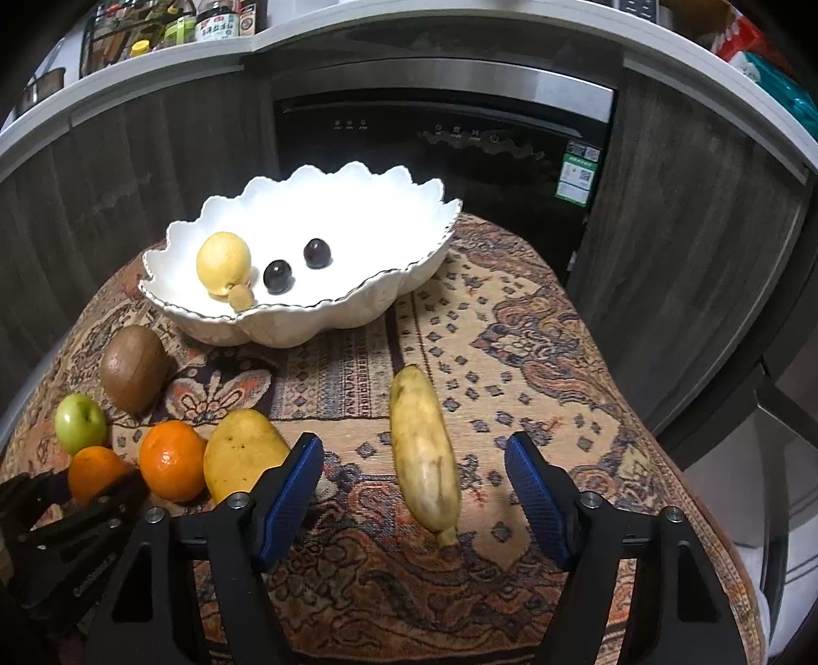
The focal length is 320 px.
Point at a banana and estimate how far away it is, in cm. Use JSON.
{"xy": [427, 472], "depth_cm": 13.7}
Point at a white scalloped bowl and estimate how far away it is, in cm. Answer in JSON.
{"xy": [387, 229], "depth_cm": 30.5}
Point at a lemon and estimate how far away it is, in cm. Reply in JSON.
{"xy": [223, 259], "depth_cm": 22.0}
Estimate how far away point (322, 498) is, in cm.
14.6
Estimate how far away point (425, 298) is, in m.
0.260
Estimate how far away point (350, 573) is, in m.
0.120
